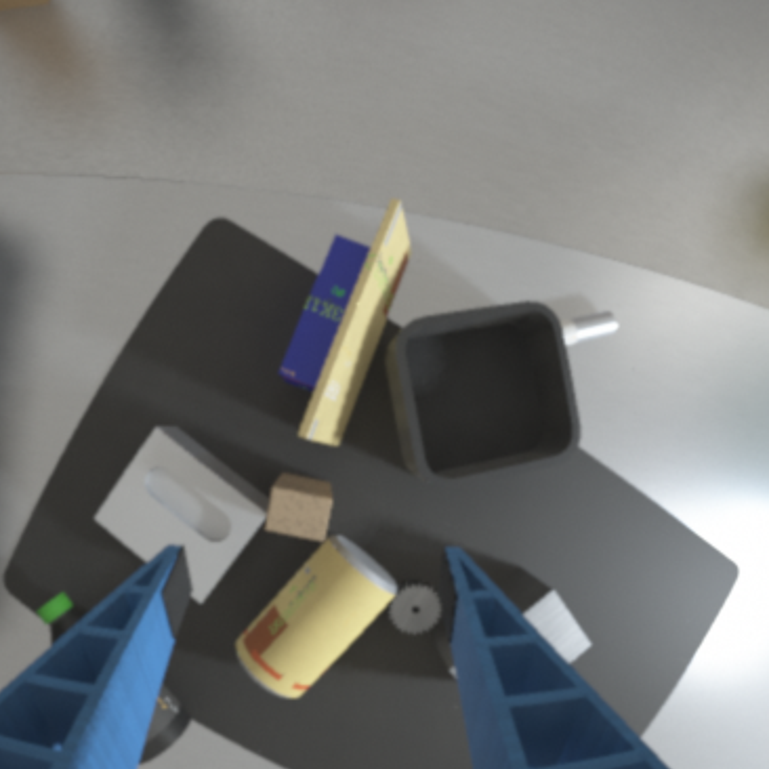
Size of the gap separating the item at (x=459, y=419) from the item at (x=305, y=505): 6.2 centimetres
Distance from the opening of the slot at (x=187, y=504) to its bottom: 1.0 centimetres
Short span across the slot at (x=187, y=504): 2.4 centimetres
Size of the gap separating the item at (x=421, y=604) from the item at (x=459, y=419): 8.3 centimetres
